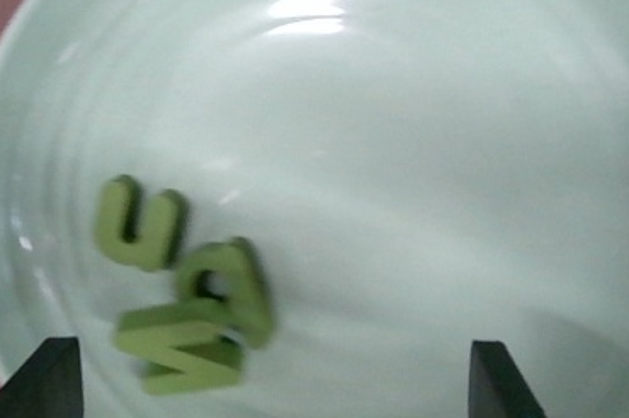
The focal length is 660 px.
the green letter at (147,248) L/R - left
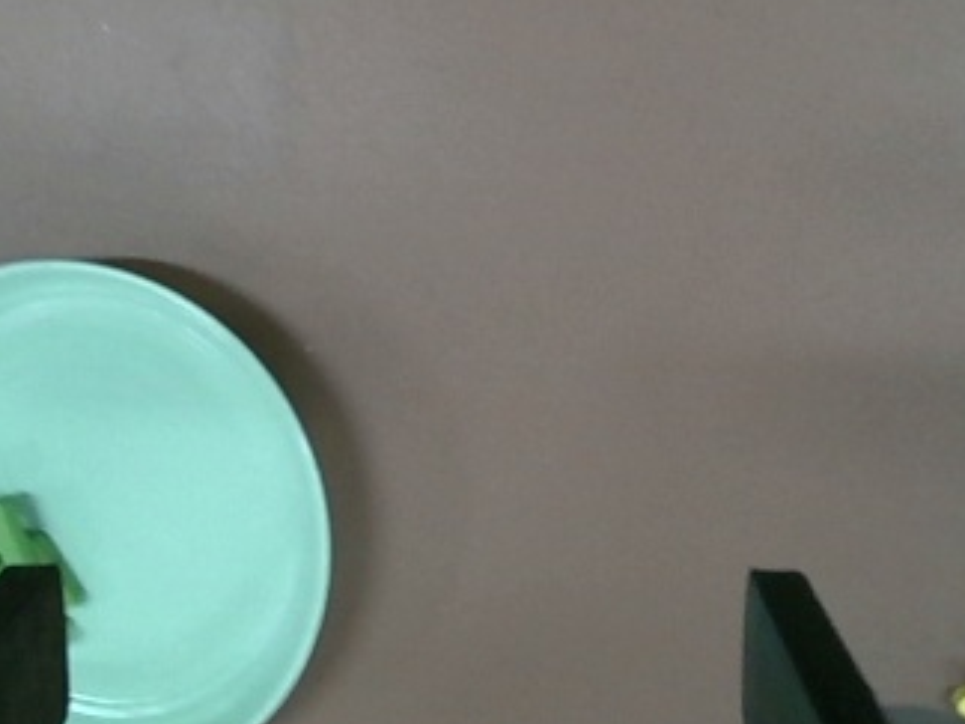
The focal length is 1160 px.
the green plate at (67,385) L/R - left
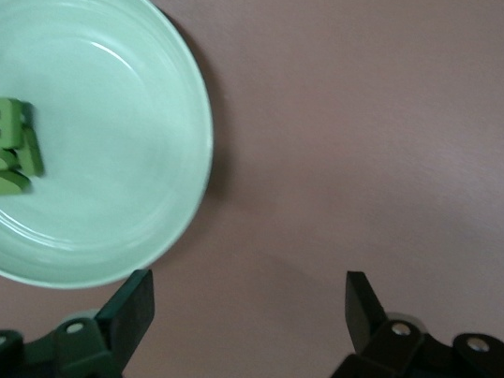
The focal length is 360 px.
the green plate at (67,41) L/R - left
